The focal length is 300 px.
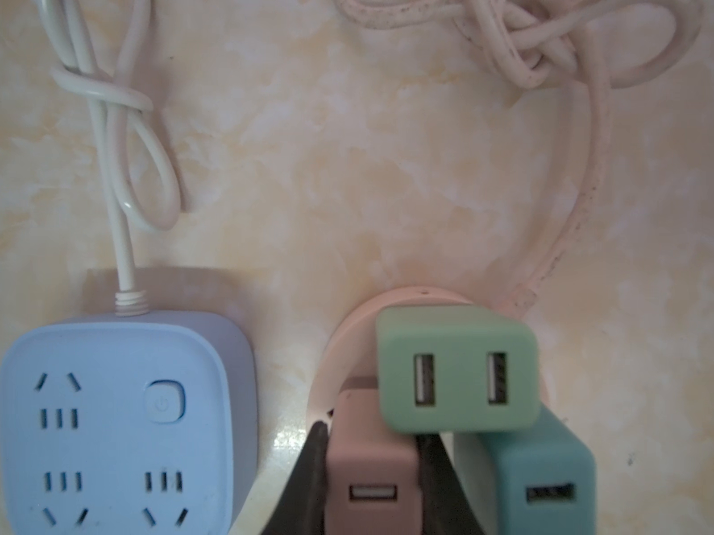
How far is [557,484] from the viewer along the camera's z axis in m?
0.072

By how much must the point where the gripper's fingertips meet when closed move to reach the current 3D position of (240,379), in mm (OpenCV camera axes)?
(-53, -6, 36)

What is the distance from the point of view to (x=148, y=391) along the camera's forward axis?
4.80 inches

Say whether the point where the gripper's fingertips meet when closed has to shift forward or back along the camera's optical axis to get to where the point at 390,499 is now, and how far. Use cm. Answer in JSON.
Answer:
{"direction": "back", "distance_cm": 2.0}

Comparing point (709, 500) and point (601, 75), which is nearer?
point (601, 75)

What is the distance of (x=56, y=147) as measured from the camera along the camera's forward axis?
150mm

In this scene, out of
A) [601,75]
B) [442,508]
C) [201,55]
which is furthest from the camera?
[201,55]

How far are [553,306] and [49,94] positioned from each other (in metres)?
0.258

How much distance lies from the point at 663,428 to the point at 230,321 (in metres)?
0.220

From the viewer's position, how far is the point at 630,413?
0.143 m

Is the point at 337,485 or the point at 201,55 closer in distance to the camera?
the point at 337,485

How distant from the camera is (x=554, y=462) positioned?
0.071 metres

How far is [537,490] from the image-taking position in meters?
0.073

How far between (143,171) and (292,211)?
0.073 metres

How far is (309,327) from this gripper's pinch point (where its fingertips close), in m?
0.065

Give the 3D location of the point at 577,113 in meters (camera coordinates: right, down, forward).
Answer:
(0.103, -0.068, 0.135)

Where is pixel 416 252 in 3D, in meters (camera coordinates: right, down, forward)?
(0.029, -0.007, 0.144)

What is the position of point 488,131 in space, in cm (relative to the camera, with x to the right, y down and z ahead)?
(6.2, -6.0, 13.8)

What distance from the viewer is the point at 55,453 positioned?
12.6 centimetres

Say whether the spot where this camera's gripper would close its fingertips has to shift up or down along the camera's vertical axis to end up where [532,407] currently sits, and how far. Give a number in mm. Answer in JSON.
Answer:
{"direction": "up", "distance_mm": 19}

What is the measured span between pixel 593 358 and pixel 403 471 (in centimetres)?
12.7

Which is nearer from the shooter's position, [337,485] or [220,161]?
[337,485]

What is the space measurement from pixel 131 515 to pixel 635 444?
233 mm

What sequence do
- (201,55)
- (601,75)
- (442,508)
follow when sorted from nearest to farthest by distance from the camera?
(442,508) → (601,75) → (201,55)

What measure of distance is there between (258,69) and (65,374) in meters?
0.146

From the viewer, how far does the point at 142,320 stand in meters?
0.126

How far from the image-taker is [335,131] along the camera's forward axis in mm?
142
